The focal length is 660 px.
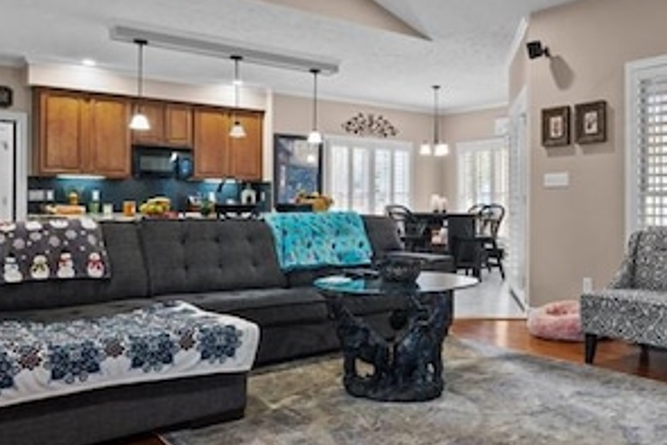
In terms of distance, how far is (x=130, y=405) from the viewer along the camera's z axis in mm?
2990

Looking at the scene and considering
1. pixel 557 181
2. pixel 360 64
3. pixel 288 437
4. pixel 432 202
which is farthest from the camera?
pixel 432 202

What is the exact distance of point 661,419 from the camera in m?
2.99

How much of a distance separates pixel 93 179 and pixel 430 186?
538 centimetres

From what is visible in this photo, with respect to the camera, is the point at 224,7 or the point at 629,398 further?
the point at 224,7

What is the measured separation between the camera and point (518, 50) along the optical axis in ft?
21.1

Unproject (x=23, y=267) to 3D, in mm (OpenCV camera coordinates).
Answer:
(-1684, 245, 4016)

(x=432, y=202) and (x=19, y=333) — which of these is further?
(x=432, y=202)

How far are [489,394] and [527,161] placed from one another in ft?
9.44

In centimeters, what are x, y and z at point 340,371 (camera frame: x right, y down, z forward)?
(7, 90, 406)

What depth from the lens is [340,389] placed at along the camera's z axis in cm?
368

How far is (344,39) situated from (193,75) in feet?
8.81

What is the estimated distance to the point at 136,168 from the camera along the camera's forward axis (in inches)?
345

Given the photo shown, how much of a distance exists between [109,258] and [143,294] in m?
0.30

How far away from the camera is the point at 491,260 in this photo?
31.2ft

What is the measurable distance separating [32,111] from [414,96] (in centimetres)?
501

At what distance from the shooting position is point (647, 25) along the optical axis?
4603 mm

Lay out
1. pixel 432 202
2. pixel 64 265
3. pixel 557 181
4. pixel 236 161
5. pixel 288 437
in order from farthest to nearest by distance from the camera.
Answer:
pixel 432 202 → pixel 236 161 → pixel 557 181 → pixel 64 265 → pixel 288 437

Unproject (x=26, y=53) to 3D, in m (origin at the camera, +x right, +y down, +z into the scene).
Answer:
(-3.26, -1.86, 7.74)

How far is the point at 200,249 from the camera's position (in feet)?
15.1

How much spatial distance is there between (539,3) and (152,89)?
5.32 meters

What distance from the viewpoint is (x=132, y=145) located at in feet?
28.5
